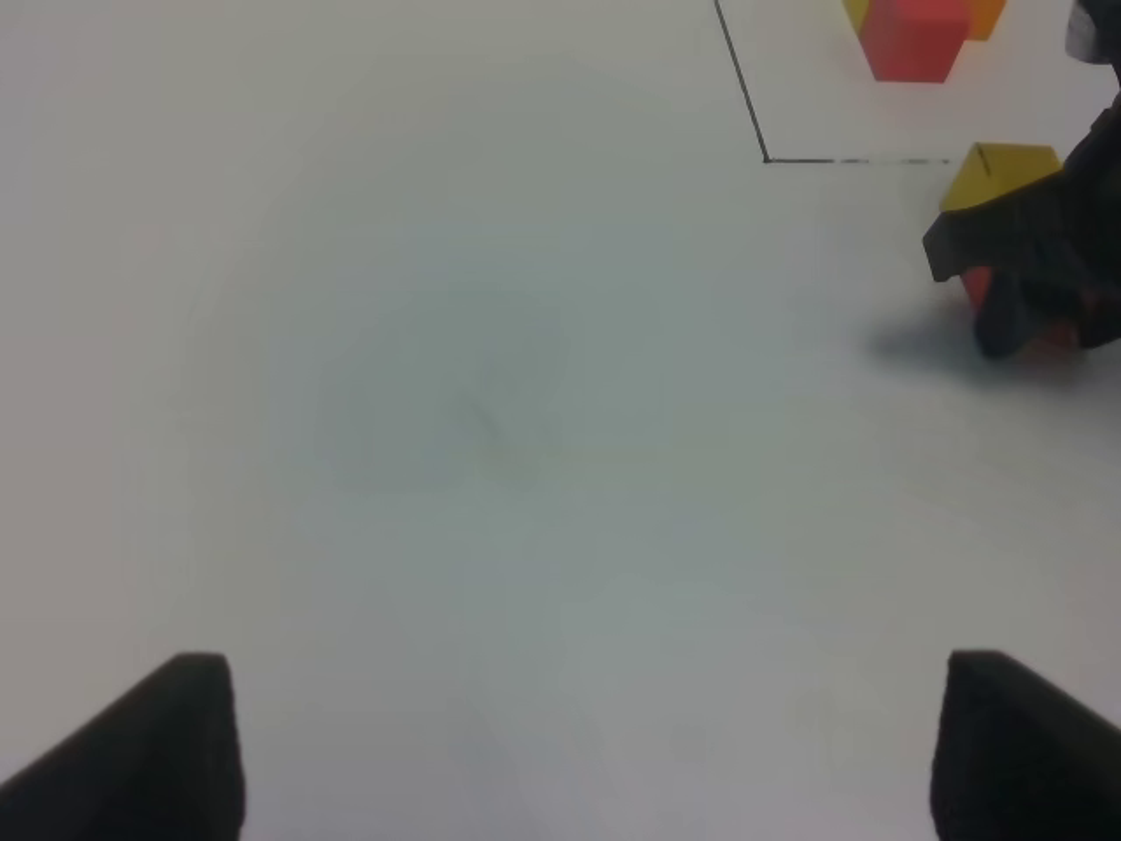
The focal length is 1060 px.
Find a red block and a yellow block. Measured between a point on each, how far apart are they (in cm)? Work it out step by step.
Red block: at (913, 39), depth ≈ 54.6 cm
Yellow block: at (994, 170), depth ≈ 47.5 cm
Offset in the image plane ≈ 8.5 cm
Depth offset = 54.6 - 47.5 = 7.1 cm
Straight-line distance = √(offset in the image plane² + depth offset²) = √(8.5² + 7.1²) = 11.1 cm
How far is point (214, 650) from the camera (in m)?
0.355
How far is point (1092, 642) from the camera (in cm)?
39.2
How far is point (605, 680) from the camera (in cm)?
36.4
